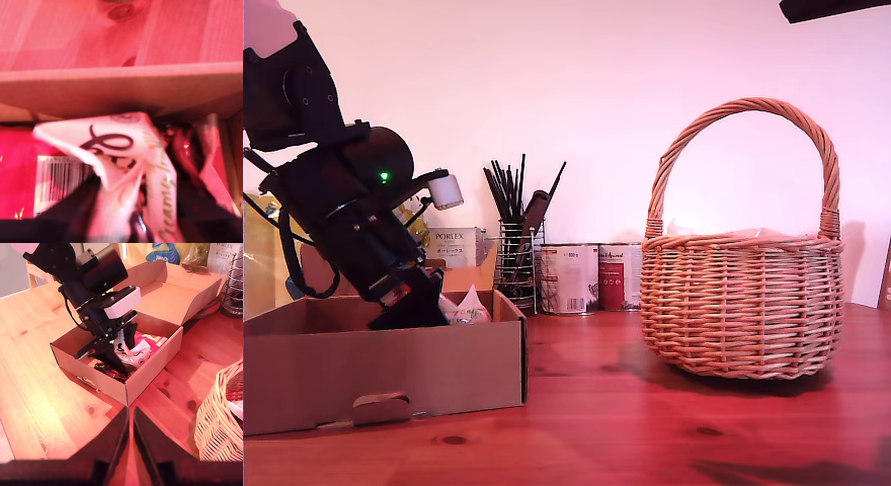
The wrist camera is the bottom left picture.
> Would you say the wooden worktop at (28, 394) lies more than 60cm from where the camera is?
no
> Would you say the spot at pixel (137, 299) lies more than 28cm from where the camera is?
yes
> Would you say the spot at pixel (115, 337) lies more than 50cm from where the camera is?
no
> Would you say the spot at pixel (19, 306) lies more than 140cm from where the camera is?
no
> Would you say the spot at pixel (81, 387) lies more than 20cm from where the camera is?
yes
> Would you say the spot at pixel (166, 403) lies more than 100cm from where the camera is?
no
